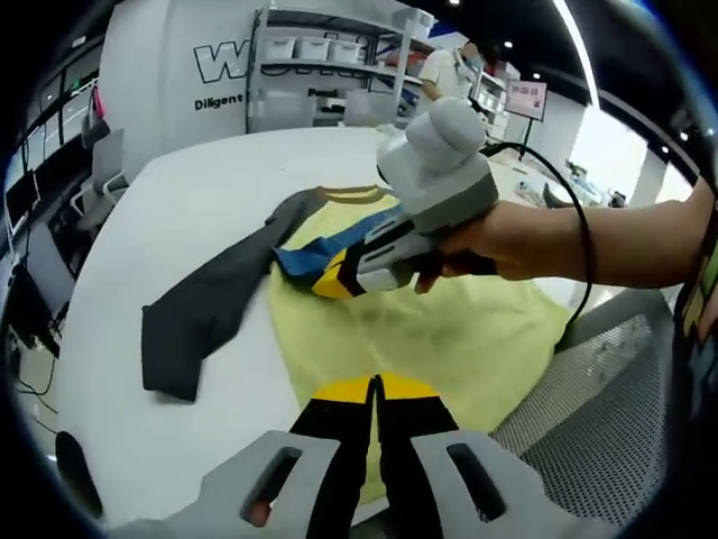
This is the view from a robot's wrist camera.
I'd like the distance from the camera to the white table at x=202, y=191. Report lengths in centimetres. 40.1
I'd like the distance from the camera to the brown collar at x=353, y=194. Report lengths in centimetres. 42.8
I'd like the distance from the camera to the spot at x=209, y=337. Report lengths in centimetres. 18.2
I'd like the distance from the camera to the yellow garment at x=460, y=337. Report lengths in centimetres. 22.4
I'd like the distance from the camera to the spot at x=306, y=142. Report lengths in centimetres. 74.8
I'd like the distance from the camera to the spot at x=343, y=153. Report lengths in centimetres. 66.0
